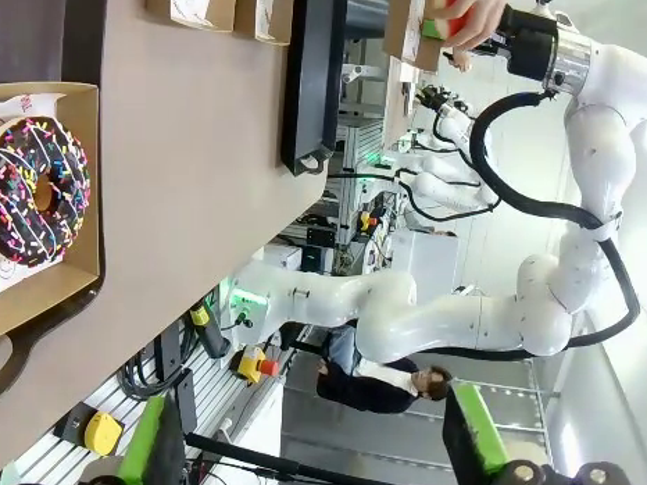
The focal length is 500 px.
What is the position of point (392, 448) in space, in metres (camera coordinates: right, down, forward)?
(0.574, 1.718, 3.944)

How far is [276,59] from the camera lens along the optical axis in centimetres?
72.5

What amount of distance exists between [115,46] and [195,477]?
0.868 m

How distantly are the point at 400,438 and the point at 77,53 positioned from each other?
13.808 ft

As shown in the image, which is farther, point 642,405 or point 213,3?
point 642,405

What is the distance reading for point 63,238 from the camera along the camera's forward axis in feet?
0.959

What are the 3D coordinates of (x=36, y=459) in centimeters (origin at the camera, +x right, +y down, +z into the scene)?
(-35.2, 26.8, 50.9)

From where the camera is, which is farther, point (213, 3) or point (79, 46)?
point (213, 3)

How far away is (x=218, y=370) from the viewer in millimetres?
1092

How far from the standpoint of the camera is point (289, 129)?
2.631ft

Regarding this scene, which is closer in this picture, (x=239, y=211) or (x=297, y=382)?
(x=239, y=211)

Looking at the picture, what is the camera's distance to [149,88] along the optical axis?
1.403ft

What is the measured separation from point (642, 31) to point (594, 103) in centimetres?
325.5

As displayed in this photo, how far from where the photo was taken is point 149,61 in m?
0.418

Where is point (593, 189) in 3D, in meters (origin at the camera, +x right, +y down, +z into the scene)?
(0.366, -0.071, 0.612)

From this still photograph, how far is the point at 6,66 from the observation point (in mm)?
260

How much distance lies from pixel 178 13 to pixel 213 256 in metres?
0.309

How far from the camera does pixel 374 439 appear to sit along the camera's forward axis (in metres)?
4.000

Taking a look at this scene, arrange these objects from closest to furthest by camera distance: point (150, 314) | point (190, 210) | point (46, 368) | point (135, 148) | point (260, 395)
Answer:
point (46, 368) < point (135, 148) < point (150, 314) < point (190, 210) < point (260, 395)

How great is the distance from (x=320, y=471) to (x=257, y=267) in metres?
0.492

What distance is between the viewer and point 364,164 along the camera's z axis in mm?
2821

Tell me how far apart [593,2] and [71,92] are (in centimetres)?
439.8

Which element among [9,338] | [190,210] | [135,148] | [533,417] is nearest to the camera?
[9,338]
